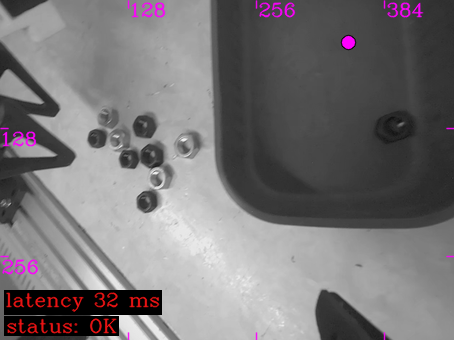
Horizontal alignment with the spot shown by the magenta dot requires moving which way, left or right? Right.
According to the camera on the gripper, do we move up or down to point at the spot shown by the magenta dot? Up.
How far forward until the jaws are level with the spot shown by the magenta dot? 173 millimeters.
